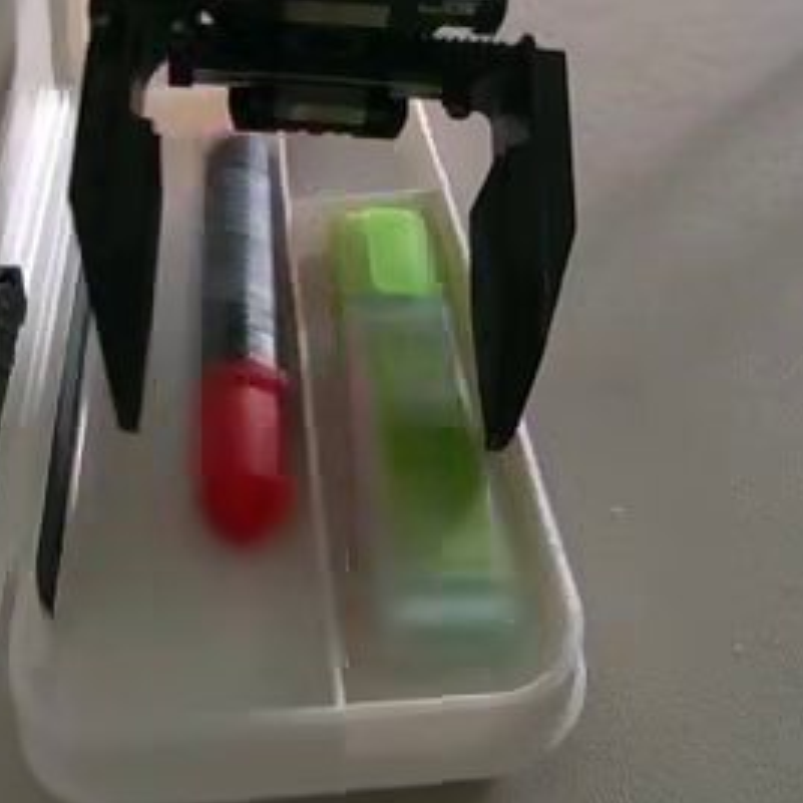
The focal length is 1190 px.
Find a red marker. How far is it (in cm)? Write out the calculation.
Position in the image: (242, 383)
Endpoints: (203, 339), (278, 339)
Span in pixels = 278 - 203 = 75 px
Actual span ≈ 1.5 cm
Distance = focal length · actual span / span in pixels = 1190 · 1.5 / 75 = 23.8 cm
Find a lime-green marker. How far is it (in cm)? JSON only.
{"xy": [437, 557], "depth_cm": 19.8}
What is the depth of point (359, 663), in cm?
18.9
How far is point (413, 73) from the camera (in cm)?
21.5
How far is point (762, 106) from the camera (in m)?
0.325
